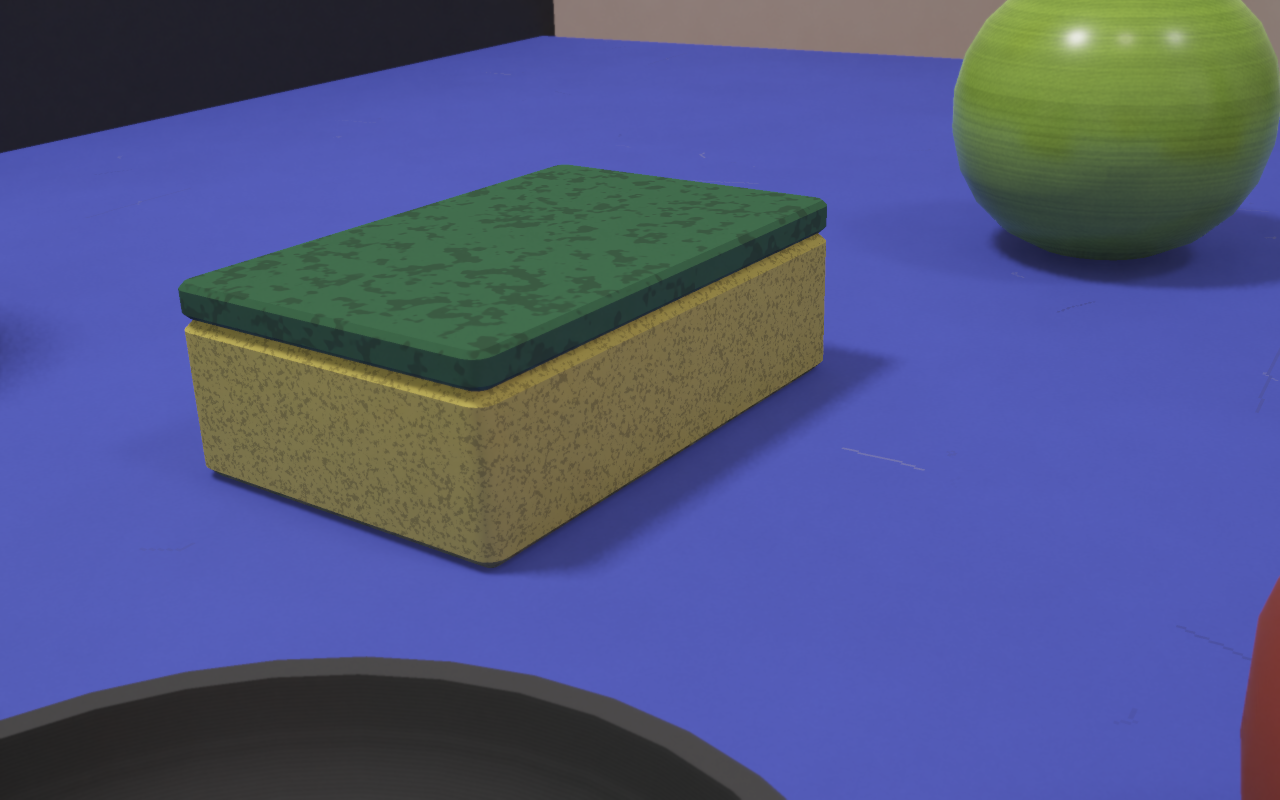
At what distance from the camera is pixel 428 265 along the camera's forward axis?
8.87 inches

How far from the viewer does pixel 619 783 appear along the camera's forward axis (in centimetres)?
11.8

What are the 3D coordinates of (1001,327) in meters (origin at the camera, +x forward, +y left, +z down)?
(0.292, -0.077, -0.015)

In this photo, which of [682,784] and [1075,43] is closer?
[682,784]

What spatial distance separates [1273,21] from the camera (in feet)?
9.383

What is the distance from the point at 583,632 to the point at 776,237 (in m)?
0.092

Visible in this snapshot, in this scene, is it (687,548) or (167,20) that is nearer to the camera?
(687,548)

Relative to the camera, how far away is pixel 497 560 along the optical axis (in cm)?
19.8

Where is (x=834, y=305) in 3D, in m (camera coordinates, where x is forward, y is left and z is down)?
(0.309, -0.044, -0.021)

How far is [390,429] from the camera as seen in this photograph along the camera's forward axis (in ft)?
0.656

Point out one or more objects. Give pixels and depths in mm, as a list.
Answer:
- sponge (504, 350): 189 mm

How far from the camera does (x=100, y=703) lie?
12.3cm

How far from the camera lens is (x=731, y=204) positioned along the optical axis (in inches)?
10.16

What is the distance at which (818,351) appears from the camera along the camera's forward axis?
10.55 inches

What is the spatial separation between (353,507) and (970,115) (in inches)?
7.24

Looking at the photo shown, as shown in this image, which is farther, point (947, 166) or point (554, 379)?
point (947, 166)

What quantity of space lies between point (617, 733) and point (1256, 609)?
107 mm
